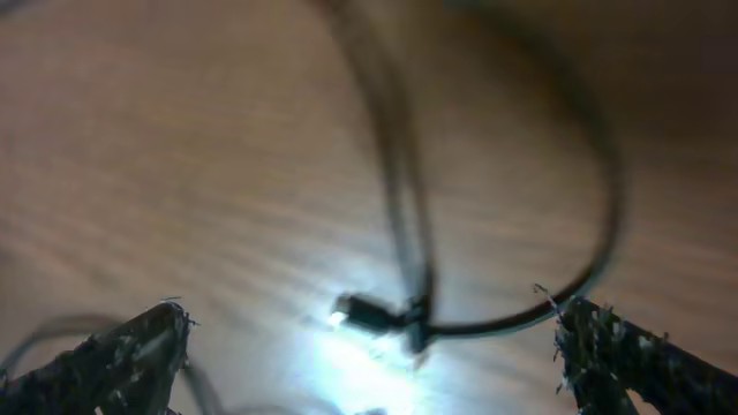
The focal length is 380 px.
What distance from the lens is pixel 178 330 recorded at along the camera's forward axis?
0.292 feet

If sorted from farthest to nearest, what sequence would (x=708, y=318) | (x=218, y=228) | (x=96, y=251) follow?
(x=96, y=251)
(x=218, y=228)
(x=708, y=318)

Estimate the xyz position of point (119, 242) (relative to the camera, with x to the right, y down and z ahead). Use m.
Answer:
(-0.144, 0.021, 0.217)

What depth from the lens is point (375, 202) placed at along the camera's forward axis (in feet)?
0.573

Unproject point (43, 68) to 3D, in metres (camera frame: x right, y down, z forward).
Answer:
(-0.187, -0.080, 0.214)

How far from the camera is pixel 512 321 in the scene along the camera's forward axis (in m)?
0.166

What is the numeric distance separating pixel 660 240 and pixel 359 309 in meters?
0.131

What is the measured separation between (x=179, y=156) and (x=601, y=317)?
19.8 centimetres

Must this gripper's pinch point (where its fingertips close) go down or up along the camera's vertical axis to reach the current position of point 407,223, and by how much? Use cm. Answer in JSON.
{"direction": "up", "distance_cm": 2.7}

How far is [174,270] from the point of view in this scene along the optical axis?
0.209 m

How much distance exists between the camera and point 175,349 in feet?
0.290

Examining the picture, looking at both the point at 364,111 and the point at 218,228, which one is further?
the point at 218,228

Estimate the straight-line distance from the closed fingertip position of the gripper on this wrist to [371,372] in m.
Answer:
0.104

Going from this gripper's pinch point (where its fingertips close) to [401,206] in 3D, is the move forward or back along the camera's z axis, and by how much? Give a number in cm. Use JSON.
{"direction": "forward", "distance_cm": 7.7}

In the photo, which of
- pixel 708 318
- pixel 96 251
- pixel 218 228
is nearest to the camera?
pixel 708 318

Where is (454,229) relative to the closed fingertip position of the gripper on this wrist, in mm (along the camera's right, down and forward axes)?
(40, -24, 72)

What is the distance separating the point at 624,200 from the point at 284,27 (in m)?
0.165

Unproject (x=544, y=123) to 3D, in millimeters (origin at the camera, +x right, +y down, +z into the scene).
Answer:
(73, -34, 152)

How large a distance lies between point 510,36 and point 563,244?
8.9 centimetres

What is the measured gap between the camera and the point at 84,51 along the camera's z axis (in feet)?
0.674

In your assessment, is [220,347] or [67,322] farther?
[67,322]

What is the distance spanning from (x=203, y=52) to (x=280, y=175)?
0.242ft

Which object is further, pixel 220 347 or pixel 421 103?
pixel 220 347

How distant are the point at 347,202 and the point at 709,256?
0.484 ft

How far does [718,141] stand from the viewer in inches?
5.43

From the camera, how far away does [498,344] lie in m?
0.169

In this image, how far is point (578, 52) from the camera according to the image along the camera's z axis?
14.6 cm
